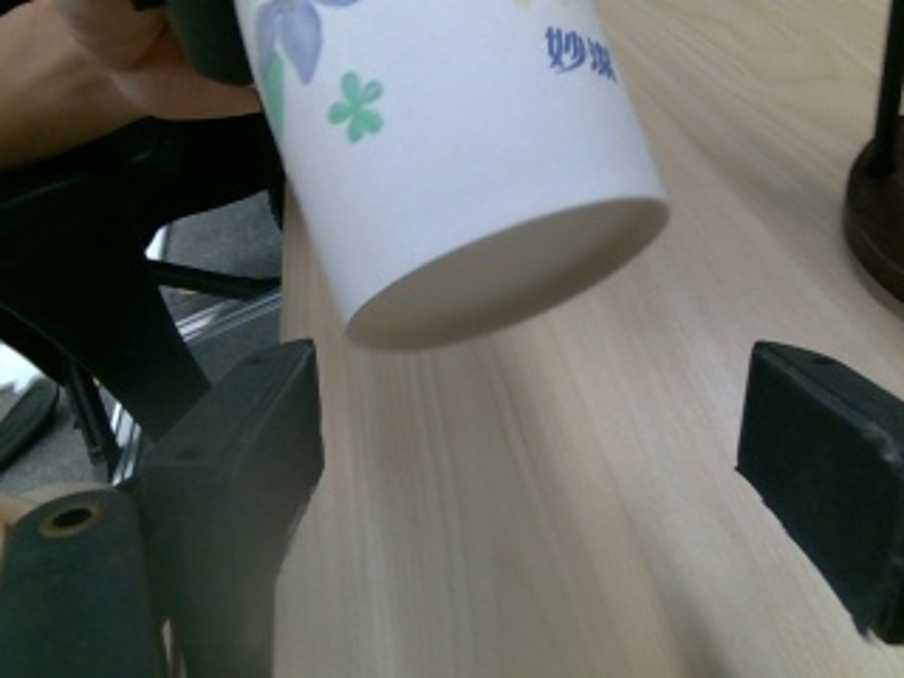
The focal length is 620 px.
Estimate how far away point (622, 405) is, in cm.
18.8
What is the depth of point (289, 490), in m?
0.082
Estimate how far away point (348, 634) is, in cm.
17.1
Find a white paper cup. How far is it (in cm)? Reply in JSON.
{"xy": [470, 170], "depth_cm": 7.4}
